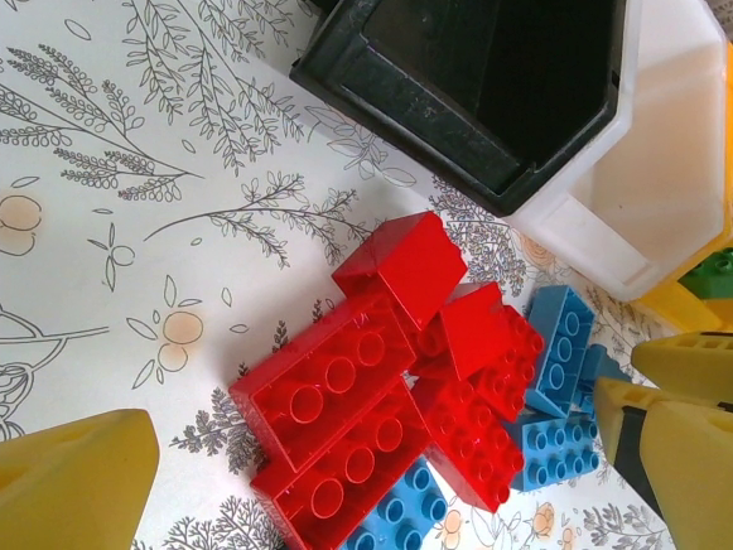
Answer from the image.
Query: Break down the path from the hand to the black container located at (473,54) into its three gripper-frame parts. In mm, please. Positive means right and down and forward.
Result: (45, -49, 225)
Query: What lateral correction lines the TCP up with the green lego? In mm, please. Use signs: + is right.
Result: 217
Query: how far forward must the claw go to be level with the green lego
In mm, please.
Result: 211
